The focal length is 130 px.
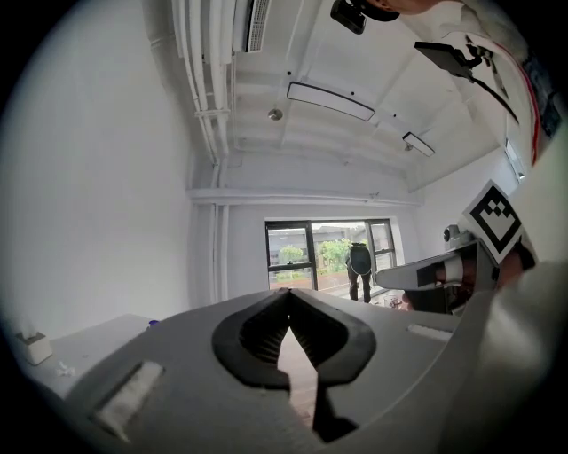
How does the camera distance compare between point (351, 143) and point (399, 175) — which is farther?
point (399, 175)

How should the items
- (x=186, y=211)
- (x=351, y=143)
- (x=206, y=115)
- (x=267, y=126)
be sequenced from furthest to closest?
(x=351, y=143)
(x=267, y=126)
(x=186, y=211)
(x=206, y=115)

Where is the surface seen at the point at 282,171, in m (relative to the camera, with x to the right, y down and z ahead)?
(-0.056, -0.918, 2.321)

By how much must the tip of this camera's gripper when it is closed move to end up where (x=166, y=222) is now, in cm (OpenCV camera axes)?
(-119.6, -5.6, 96.3)

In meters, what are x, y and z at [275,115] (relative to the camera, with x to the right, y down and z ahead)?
(-0.132, -1.380, 1.455)

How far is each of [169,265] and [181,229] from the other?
1.596ft

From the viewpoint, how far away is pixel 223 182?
171.3cm

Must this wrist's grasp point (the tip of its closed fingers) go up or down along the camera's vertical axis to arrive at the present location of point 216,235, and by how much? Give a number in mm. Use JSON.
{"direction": "down", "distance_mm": 133}

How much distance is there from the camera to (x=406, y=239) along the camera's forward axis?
2776 mm

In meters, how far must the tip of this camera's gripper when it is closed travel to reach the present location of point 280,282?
2.291

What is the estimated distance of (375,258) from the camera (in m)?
2.789

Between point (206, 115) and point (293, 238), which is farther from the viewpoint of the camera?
point (293, 238)

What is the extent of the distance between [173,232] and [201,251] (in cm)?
64.8

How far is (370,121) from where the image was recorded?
1.853 metres

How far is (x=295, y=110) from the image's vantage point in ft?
5.794

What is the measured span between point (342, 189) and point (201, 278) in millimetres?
2918

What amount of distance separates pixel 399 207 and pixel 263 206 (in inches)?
146.57

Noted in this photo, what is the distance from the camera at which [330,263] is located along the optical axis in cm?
251.3

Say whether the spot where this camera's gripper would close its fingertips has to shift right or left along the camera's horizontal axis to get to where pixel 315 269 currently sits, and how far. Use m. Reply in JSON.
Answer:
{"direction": "right", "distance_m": 0.543}

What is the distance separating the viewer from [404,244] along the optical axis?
2710 mm

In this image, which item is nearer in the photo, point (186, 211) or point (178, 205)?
point (178, 205)

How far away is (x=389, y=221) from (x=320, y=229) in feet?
7.079

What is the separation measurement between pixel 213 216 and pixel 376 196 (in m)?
2.887

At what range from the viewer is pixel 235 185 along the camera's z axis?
6.647 feet

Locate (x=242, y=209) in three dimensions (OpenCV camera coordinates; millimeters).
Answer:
(-695, -206, 2096)

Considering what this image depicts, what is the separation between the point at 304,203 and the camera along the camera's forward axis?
2249 mm

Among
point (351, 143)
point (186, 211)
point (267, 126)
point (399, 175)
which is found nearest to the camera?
point (186, 211)
